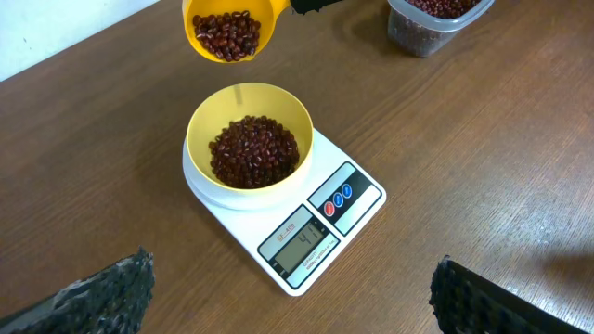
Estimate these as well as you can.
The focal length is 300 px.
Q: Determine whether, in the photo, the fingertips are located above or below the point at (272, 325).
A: The fingertips appear above the point at (272, 325) in the photo.
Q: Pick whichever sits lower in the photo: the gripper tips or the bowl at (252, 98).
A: The gripper tips are lower in the photo.
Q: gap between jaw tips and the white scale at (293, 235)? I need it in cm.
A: Approximately 21.6 centimetres.
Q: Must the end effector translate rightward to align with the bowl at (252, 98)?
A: no
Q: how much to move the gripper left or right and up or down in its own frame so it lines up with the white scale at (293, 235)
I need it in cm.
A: The gripper should go 0.3 centimetres left and 12.6 centimetres down.
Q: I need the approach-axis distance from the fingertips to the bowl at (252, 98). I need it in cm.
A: The bowl at (252, 98): 25.2 centimetres.
